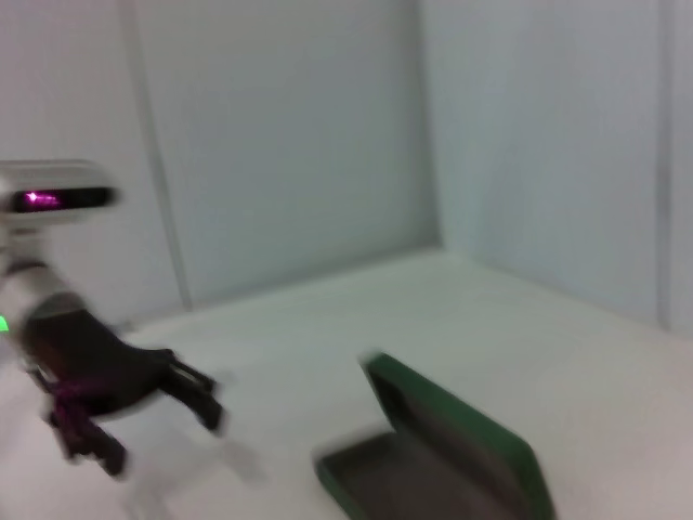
Where along the depth axis is point <214, 443>, counting from the camera?
A. 13 inches B. 21 inches
B
Compute the depth of point <588, 472> in camera coordinates.
A. 38 inches B. 8 inches C. 17 inches
C
Range to point <355, 260>?
A. 77 inches B. 19 inches C. 38 inches
C
Tell me how far into the scene point <468, 150> sits, measured from the camera.
A. 65 inches B. 35 inches
B
Point <93, 74> nearer to the lens than point <200, 444>?
A. Yes B. No
B
